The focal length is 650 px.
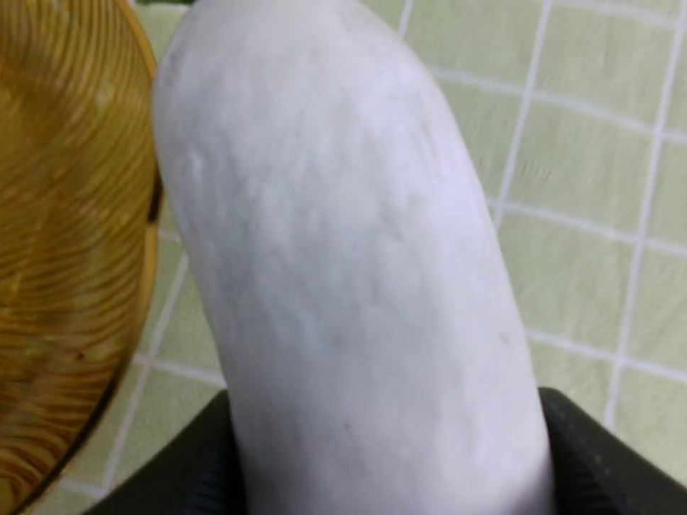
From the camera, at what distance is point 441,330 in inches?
3.10

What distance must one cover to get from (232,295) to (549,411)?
0.176 feet

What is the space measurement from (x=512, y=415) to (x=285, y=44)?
0.182ft

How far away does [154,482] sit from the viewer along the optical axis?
0.085 meters

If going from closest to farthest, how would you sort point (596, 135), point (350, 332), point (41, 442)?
1. point (350, 332)
2. point (41, 442)
3. point (596, 135)

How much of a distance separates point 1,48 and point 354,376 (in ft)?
0.654

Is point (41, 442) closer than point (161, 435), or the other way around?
point (41, 442)

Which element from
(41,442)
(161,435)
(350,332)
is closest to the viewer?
(350,332)

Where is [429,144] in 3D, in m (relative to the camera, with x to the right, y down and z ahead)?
(0.011, -0.014, 0.082)

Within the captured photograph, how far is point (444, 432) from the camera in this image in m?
0.077

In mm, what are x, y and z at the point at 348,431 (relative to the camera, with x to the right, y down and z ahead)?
(1, 21, 77)

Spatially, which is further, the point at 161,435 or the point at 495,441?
the point at 161,435

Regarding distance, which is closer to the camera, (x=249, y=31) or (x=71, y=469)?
(x=249, y=31)

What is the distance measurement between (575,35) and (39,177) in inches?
7.44

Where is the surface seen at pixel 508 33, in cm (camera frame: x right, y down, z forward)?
(5.9, -8.0, 23.2)

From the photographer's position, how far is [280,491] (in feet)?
0.276

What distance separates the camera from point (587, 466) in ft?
0.280

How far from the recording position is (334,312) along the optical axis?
0.078 meters

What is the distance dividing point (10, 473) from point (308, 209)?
13.8 centimetres

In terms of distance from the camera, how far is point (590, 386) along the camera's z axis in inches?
7.92

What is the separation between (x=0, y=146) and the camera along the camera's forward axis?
8.53 inches

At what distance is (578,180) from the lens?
0.218m

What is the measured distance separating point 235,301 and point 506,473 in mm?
41
